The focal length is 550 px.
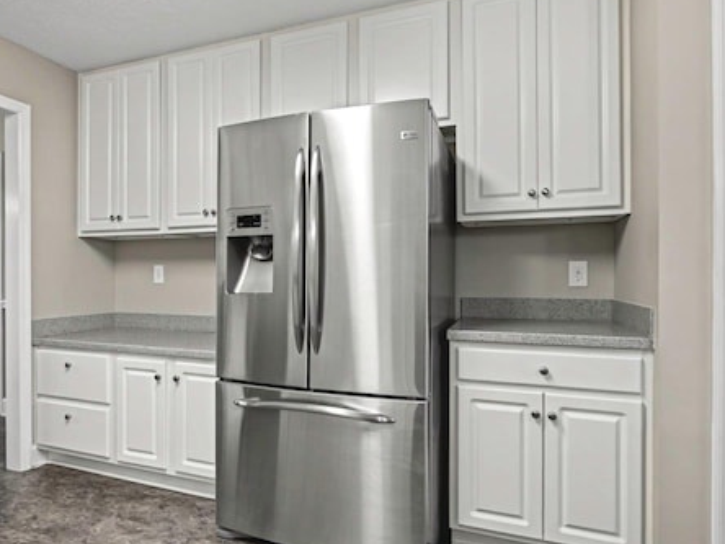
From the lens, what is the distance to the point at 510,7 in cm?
253

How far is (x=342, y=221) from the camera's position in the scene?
210 centimetres

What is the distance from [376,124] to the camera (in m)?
2.05

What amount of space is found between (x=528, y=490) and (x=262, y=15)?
2560mm

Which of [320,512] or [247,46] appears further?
[247,46]

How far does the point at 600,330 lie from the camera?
2294 mm

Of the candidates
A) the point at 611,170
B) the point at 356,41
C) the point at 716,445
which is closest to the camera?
the point at 716,445

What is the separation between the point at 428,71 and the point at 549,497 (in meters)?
1.94

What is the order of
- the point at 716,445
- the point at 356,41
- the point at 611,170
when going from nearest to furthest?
the point at 716,445 → the point at 611,170 → the point at 356,41

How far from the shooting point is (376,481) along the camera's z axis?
2.05 m

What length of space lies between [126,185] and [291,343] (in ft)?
6.09

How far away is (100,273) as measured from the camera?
3635mm

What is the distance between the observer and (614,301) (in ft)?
8.70

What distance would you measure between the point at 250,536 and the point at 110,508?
85cm

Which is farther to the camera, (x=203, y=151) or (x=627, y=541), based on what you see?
(x=203, y=151)

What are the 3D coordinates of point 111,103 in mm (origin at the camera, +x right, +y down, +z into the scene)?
(-1592, -1066, 3370)

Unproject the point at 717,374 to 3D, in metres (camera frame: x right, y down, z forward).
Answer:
(1.16, 0.34, 1.88)

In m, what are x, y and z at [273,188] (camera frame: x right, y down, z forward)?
(-0.37, -0.34, 2.21)

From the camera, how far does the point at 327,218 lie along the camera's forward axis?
83.3 inches

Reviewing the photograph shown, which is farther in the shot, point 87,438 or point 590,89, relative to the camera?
point 87,438

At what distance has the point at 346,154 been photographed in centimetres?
209

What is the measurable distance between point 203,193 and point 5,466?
2.02 metres

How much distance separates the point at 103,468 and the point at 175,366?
0.88 m
